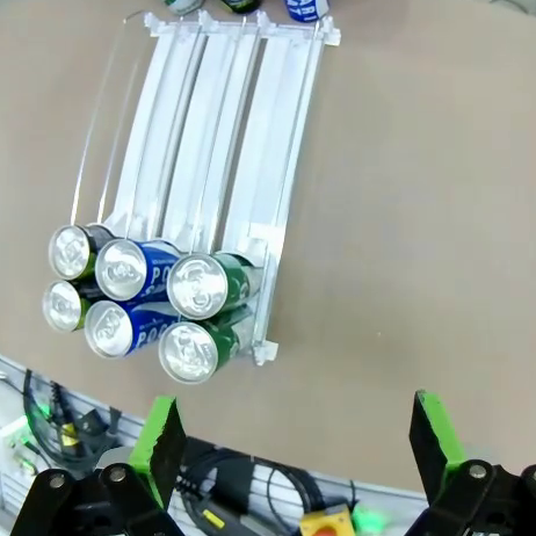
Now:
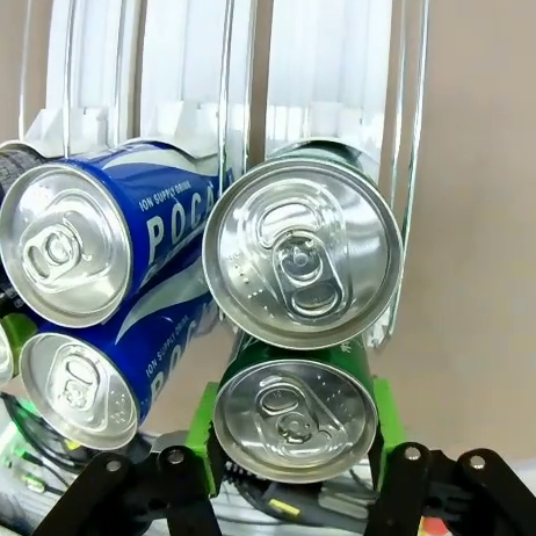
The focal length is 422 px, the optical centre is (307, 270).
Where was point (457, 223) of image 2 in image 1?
[317, 308]
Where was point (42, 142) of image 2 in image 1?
[113, 227]
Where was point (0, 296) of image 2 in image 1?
[81, 290]
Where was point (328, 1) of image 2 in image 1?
[261, 183]
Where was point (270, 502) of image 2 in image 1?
[204, 512]
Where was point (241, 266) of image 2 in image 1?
[178, 286]
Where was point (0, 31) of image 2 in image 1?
[93, 155]
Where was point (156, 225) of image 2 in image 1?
[156, 270]
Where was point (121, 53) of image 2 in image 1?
[158, 191]
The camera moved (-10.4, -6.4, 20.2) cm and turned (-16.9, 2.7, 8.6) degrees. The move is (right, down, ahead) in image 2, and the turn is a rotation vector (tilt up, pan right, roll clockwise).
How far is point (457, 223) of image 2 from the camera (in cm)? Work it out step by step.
Match in image 1: (317, 308)
Lens distortion: too large to triangulate
Depth by eye ≈ 24.1 cm
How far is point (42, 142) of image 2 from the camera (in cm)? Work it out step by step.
Match in image 1: (113, 227)
Lens distortion: too large to triangulate
Depth by eye ≈ 17.8 cm
